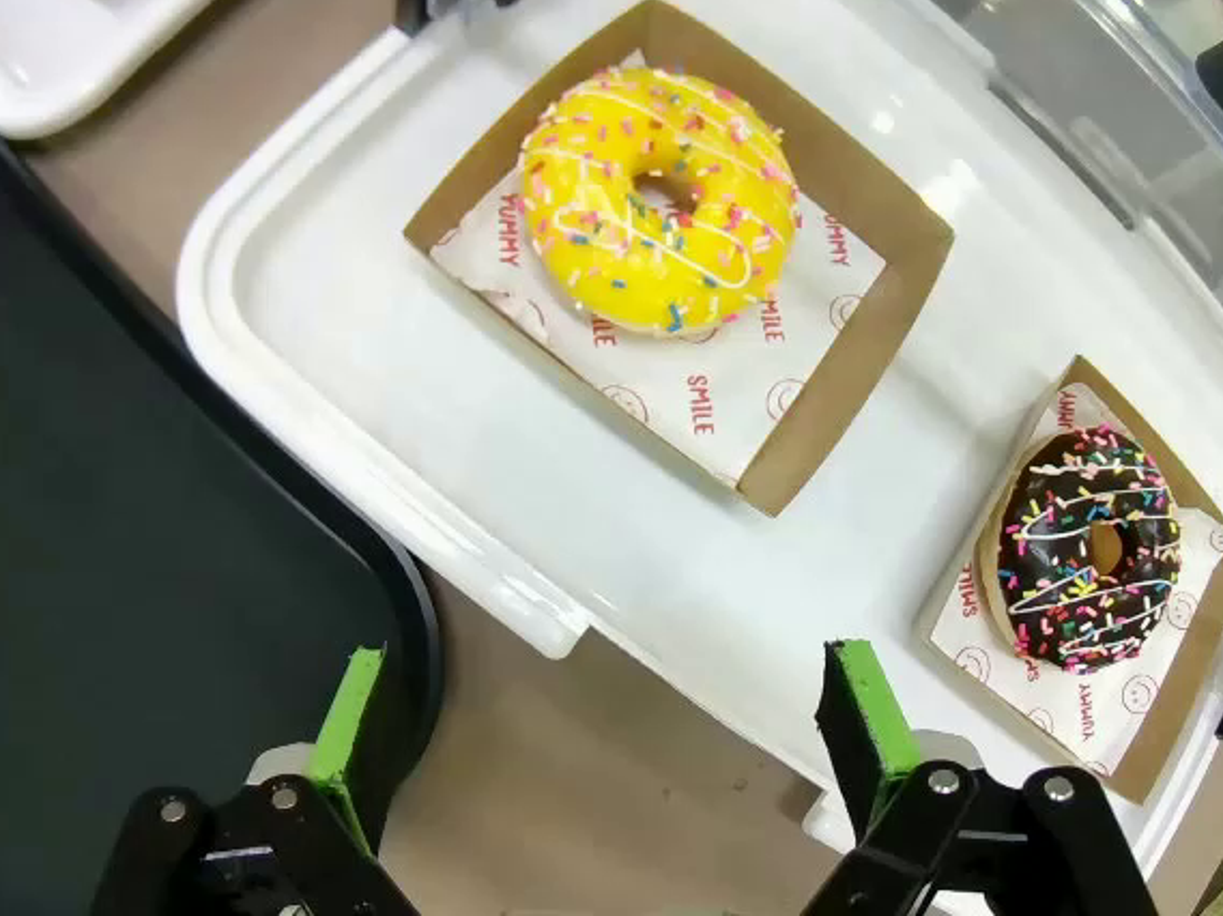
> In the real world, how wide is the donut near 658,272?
~8.6 centimeters
